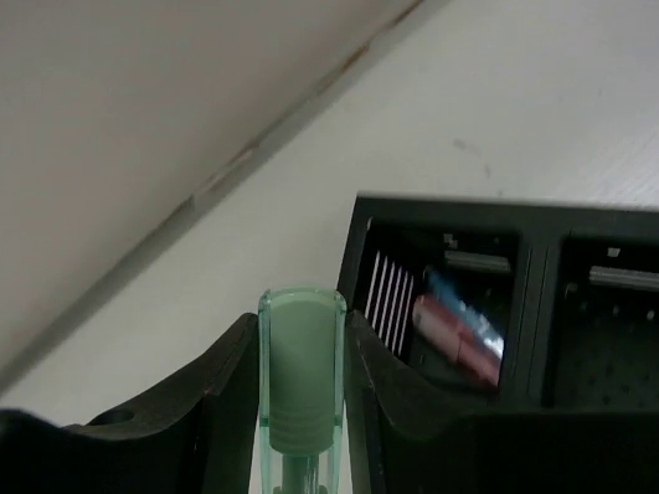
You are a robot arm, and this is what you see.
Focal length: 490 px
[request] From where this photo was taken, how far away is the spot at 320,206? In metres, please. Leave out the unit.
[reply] 0.433
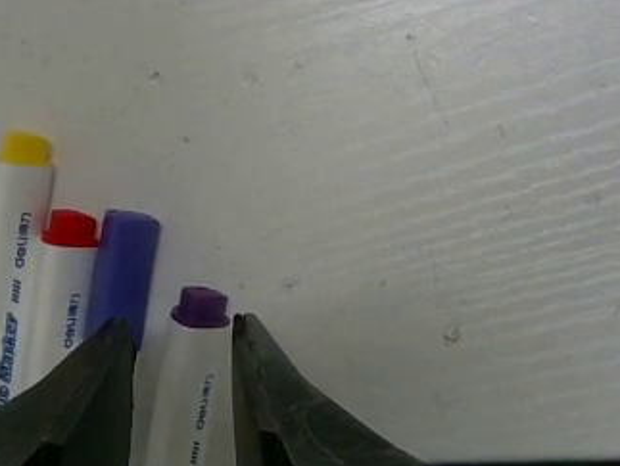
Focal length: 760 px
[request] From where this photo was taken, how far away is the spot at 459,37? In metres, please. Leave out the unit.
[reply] 0.157
